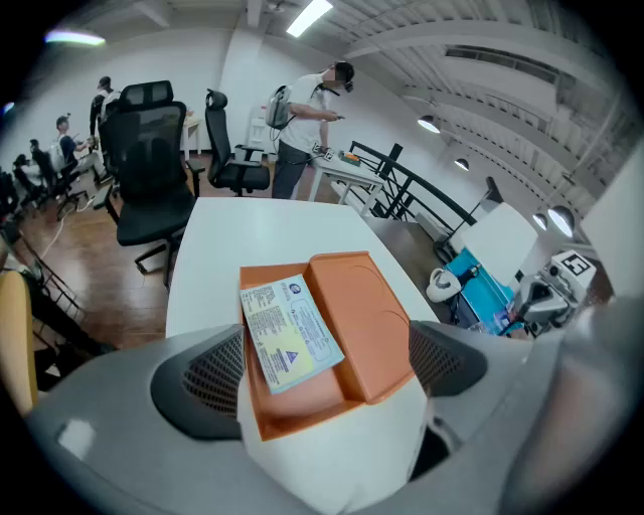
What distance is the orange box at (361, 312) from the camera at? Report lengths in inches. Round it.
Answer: 9 in.
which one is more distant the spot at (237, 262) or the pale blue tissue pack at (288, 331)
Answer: The spot at (237, 262).
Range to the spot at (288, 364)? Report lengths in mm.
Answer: 146 mm.
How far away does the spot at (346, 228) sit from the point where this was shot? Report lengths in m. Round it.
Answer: 0.54 m.
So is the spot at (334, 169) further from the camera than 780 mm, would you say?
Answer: Yes.
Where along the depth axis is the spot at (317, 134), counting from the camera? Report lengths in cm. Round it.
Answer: 112 cm.
